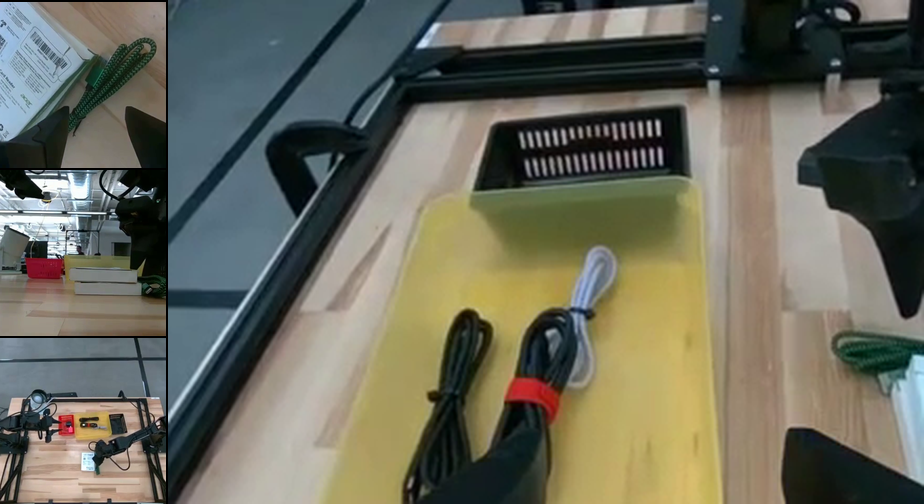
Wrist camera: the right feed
Advance the TCP 0.19 m along its approach direction: would it remain short of the yellow bin near (x=681, y=274)? (Y/N) Y
Give the lateral move that would center the gripper on the yellow bin near (x=681, y=274). Measure in metres. Number only. Positive means right. 0.040
